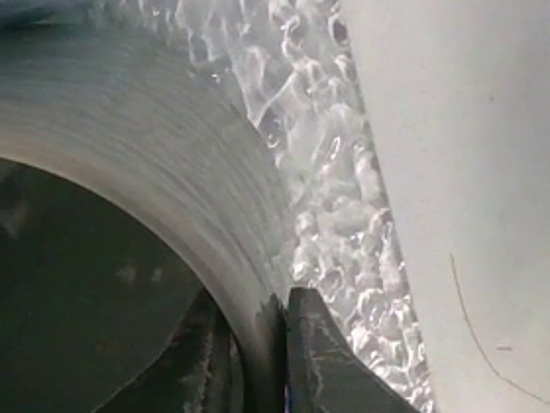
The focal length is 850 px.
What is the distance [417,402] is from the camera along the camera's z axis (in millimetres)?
221

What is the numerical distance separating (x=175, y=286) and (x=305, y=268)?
3.8 centimetres

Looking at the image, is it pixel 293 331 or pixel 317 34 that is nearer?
pixel 293 331

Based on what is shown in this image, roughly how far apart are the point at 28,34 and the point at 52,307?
5.9 cm

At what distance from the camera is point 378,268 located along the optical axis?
0.212m

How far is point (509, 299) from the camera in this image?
0.707 feet

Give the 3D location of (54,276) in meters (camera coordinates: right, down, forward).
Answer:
(-0.049, 0.015, 0.187)

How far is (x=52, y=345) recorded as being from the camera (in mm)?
183

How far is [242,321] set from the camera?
0.115m

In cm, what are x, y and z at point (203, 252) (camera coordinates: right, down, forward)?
(-0.9, 0.6, 11.0)

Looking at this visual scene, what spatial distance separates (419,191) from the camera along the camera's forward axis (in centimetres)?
20.7

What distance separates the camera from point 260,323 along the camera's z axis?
0.117 meters

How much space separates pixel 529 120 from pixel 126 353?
0.358 feet

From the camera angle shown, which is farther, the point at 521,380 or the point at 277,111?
the point at 521,380

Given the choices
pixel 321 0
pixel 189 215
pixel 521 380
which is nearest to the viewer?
pixel 189 215

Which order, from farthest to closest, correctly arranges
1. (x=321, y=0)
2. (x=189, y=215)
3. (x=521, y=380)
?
(x=521, y=380), (x=321, y=0), (x=189, y=215)

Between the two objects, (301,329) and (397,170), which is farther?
(397,170)

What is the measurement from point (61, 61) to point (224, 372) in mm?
67

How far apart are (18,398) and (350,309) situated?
83mm

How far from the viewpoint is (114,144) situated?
4.57 inches

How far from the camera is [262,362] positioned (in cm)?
11.6

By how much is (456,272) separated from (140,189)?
0.405 ft

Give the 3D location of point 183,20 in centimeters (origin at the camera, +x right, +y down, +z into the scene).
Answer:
(-2.1, -4.3, 19.5)
